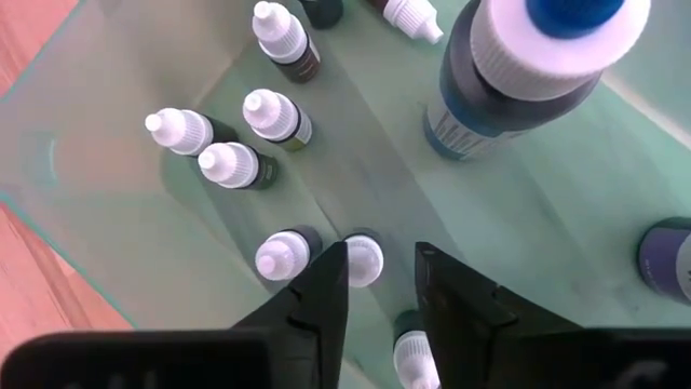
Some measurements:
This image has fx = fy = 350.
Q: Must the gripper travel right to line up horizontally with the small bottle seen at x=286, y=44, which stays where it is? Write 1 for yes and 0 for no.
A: 0
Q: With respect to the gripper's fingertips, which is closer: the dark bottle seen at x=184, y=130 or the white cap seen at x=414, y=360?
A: the white cap
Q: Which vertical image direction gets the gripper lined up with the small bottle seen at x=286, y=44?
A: up
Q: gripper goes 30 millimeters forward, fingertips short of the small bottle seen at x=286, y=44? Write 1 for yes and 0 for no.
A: 1
